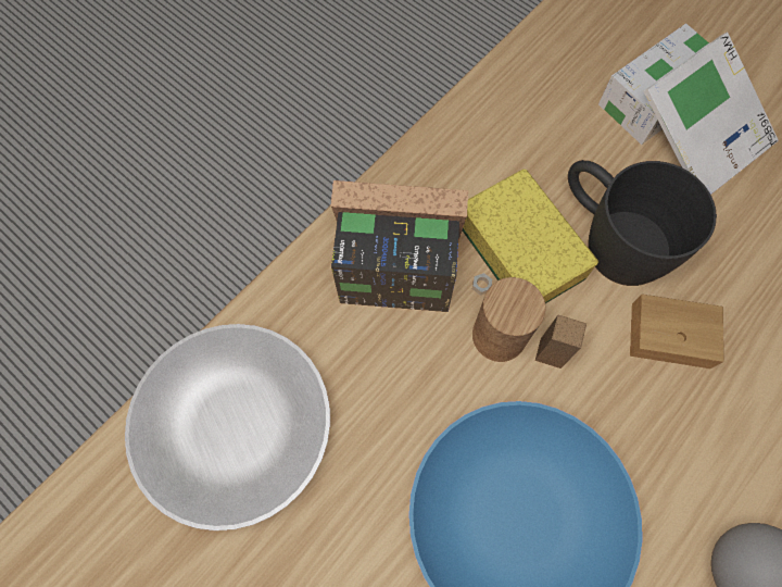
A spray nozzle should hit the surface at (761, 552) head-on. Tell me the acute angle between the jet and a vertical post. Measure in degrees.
34 deg
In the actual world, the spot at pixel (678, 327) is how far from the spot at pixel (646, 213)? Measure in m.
0.12 m
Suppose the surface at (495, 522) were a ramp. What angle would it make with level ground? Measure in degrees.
0 deg
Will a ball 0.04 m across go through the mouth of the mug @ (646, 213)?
yes
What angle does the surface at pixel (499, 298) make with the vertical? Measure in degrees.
90 deg
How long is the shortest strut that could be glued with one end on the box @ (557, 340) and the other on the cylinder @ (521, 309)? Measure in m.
0.01 m
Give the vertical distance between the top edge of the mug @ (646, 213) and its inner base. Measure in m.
0.07 m
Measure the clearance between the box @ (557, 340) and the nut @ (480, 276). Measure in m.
0.06 m
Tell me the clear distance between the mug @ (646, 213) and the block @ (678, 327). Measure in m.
0.01 m
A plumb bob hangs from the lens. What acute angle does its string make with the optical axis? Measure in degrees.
21 deg
